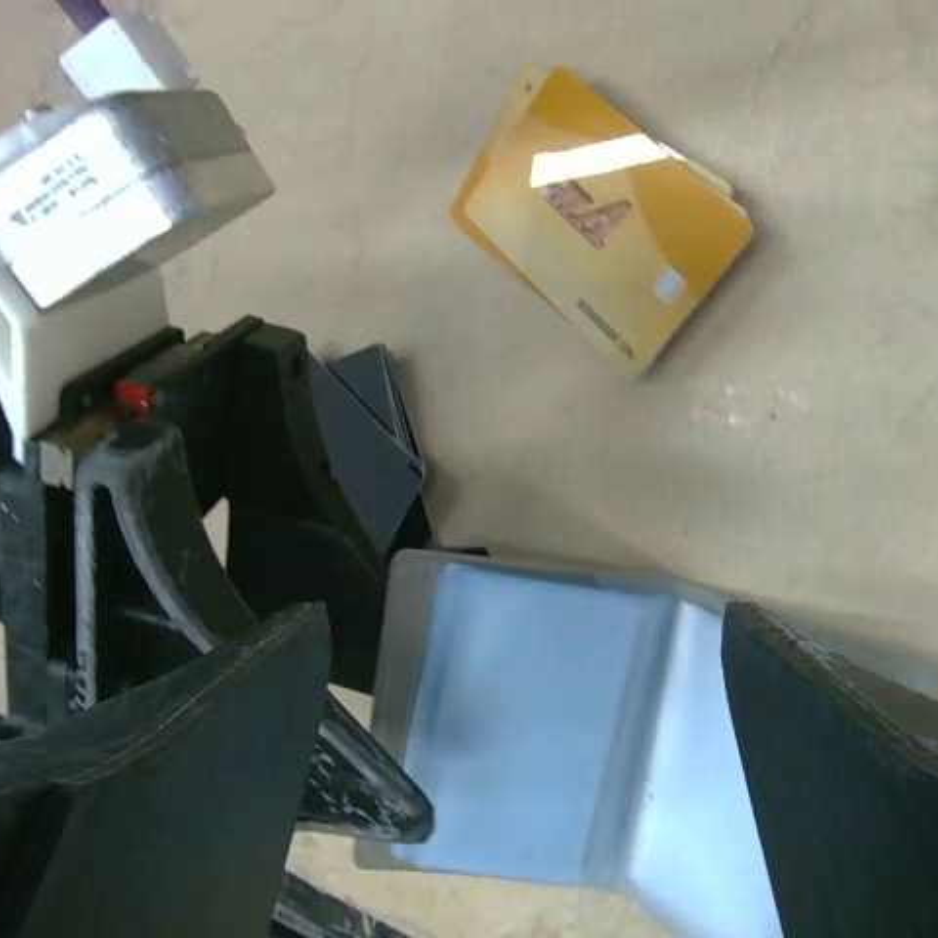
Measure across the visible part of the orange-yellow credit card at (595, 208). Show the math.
Actual size ≈ 5.5 cm
Endpoints: (533, 287), (651, 139)
Apparent size = √((651 − 533)² + (287 − 139)²) = 189 px
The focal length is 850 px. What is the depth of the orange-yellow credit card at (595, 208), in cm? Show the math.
Distance from the camera = focal length × actual size ÷ apparent size = 850 × 5.5 ÷ 189 = 24.7 cm
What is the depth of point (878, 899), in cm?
8.0
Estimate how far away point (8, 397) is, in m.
0.161
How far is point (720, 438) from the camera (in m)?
0.244
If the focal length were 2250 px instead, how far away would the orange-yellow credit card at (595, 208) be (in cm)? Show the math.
Distance from the camera = focal length × actual size ÷ apparent size = 2250 × 5.5 ÷ 189 = 65.5 cm
